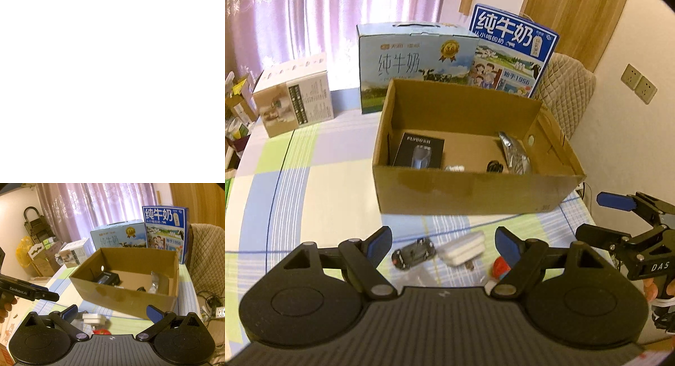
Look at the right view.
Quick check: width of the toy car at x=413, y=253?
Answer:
roughly 3 cm
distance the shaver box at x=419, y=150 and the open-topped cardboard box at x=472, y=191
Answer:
roughly 13 cm
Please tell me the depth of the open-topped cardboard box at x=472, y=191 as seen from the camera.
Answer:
roughly 29 cm
